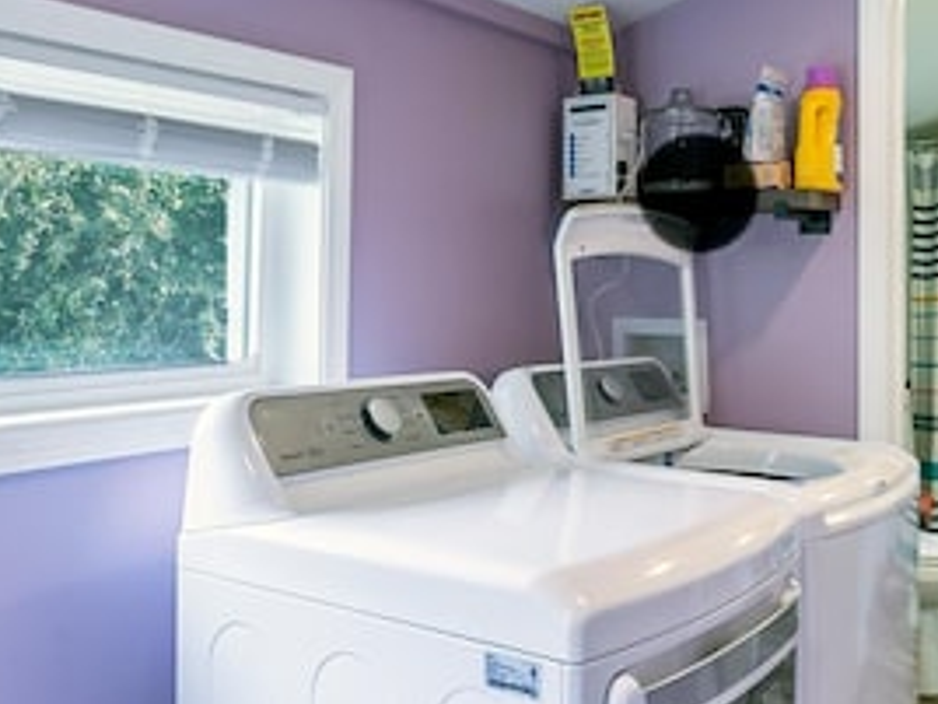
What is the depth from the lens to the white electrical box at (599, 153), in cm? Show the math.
Opposite edges: (599, 92), (599, 201)
Physical size parallel to the image plane ≈ 24.8 cm
Size in the image = 201 − 92 = 109 px
Focal length ≈ 1050 px
Depth = focal length × physical size ÷ size in the image = 1050 × 24.8 ÷ 109 = 238.9 cm
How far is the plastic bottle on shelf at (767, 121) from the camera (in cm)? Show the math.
Opposite edges: (768, 65), (765, 164)
Physical size parallel to the image plane ≈ 20.8 cm
Size in the image = √((768 − 765)² + (164 − 65)²) = 99 px
Depth = focal length × physical size ÷ size in the image = 1050 × 20.8 ÷ 99 = 220.6 cm
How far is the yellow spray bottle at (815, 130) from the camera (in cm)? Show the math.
Opposite edges: (820, 67), (817, 192)
Physical size parallel to the image plane ≈ 26.0 cm
Size in the image = √((820 − 817)² + (192 − 67)²) = 125 px
Depth = focal length × physical size ÷ size in the image = 1050 × 26.0 ÷ 125 = 218.4 cm
